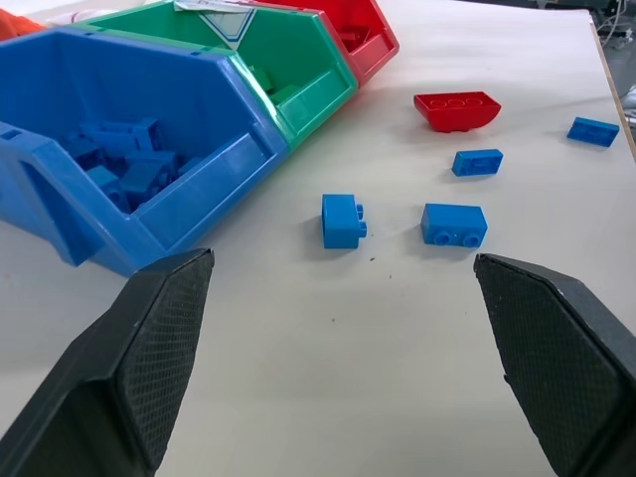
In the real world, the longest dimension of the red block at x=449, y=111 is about 6 cm.
